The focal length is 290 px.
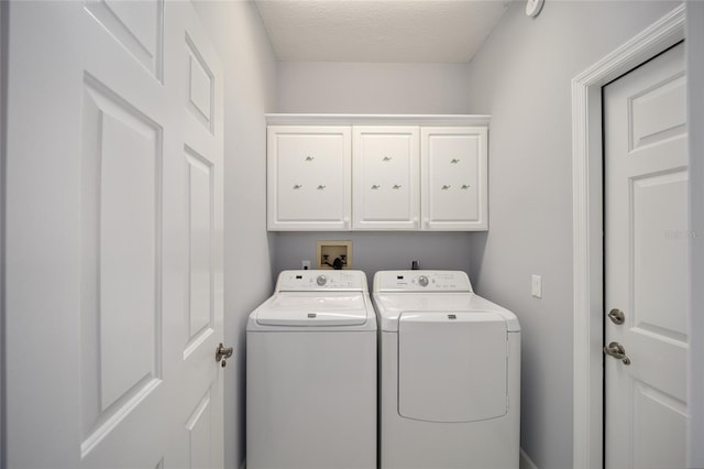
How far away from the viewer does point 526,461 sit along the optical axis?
1.67 metres

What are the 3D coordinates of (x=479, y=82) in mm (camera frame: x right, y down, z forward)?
(975, -1170, 2246)

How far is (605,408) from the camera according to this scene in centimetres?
129

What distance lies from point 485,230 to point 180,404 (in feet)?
6.61

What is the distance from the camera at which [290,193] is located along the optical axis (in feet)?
6.84

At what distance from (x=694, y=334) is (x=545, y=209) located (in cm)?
116

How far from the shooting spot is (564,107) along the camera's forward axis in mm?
1385

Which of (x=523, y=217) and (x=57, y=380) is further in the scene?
(x=523, y=217)

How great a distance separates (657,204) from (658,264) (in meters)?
0.22

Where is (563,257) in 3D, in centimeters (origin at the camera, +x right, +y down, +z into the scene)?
(101, 11, 139)

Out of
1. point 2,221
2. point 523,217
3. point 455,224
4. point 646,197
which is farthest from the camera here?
point 455,224

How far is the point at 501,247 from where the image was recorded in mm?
1946

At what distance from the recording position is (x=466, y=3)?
1.81 m

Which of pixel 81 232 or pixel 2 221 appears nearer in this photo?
pixel 2 221

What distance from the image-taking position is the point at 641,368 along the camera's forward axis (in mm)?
1135

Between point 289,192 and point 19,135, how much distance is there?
1.74 meters

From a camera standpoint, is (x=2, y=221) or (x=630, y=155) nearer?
(x=2, y=221)

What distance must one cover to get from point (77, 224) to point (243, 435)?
5.53ft

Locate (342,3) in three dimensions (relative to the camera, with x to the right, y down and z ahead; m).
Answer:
(-0.06, -1.42, 1.80)

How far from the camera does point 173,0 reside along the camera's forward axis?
738 millimetres

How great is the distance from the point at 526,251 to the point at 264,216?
165 centimetres

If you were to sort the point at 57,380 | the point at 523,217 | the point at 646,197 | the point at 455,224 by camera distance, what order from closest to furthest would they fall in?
the point at 57,380 → the point at 646,197 → the point at 523,217 → the point at 455,224

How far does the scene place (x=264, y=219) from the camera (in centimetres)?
201
